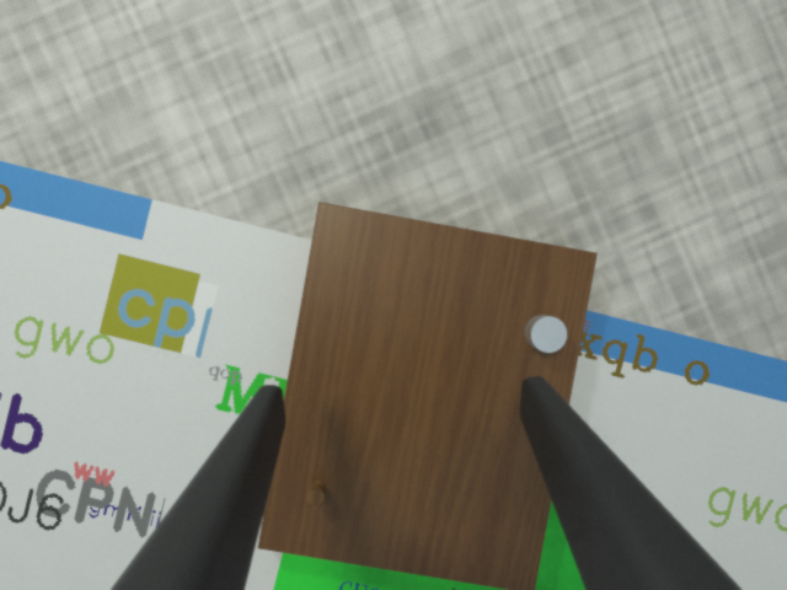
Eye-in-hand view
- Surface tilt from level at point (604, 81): 0 degrees
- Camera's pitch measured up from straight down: 2 degrees
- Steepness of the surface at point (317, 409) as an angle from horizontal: 0 degrees
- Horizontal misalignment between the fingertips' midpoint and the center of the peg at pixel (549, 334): 66 mm
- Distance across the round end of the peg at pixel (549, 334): 15 mm
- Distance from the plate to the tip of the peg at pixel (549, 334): 10 mm
